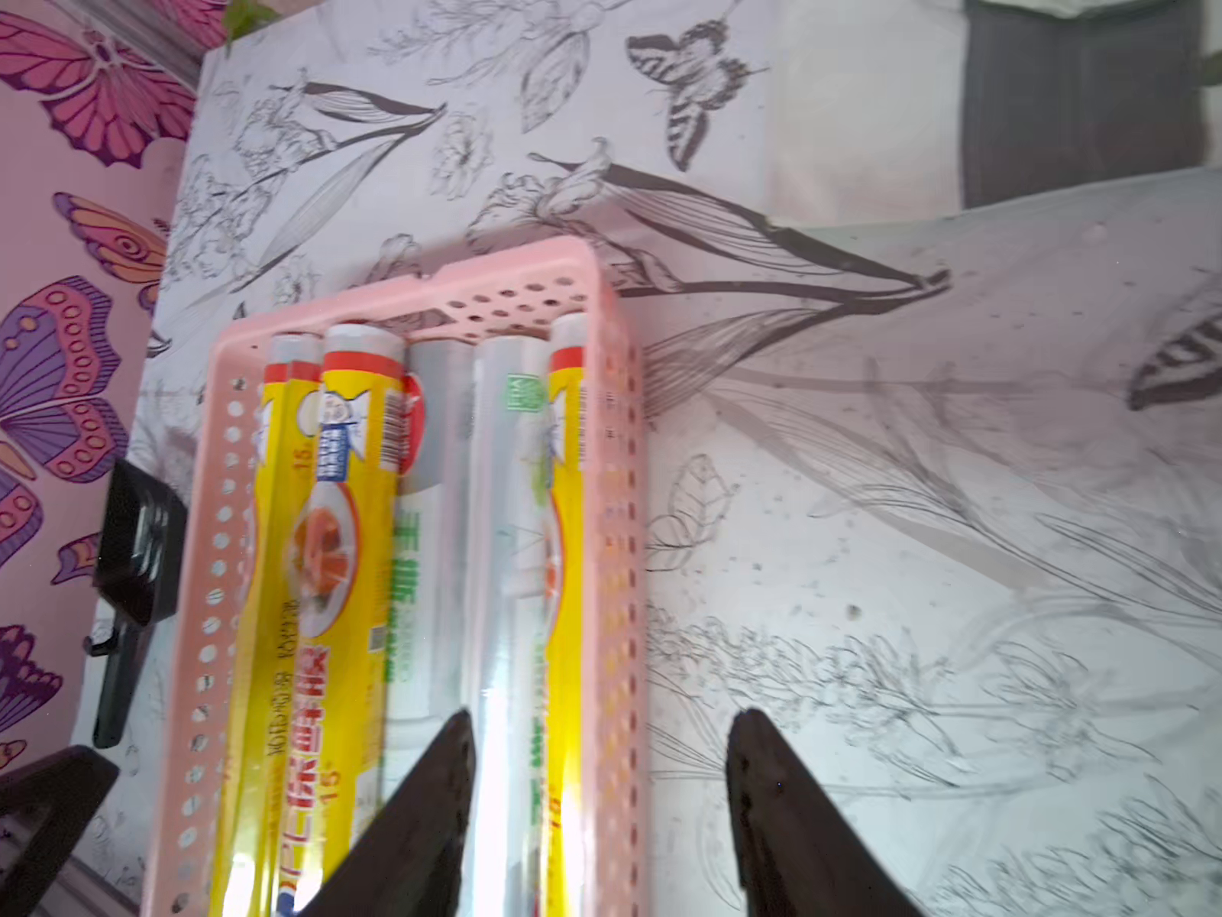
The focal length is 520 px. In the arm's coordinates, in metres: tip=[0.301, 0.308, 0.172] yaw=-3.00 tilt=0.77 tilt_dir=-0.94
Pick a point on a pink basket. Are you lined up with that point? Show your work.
Pink basket: at (498, 294)
Spot straight below the gripper: (752, 635)
Error right in the picture ≈ -0.096 m
Error up in the picture ≈ 0.144 m
Picture right, in the arm's axes = (cos(yaw), sin(yaw)) = (cos(-3.00), sin(-3.00)) = (-0.990, -0.141)
Picture up, in the arm's axes = (-sin(yaw), cos(yaw)) = (0.141, -0.990)
Move = error right × picture right + error up × picture up = -0.096 × (-0.990, -0.141) + 0.144 × (0.141, -0.990) = (0.115, -0.129) m
Goal = tip + move = (0.301, 0.308) + (0.115, -0.129) = (0.416, 0.179) m
Distance to move = √(0.115² + (-0.129)²) = 0.173 m
Lined up (within 0.02 m)? 0.173 ≥ 0.02, so no
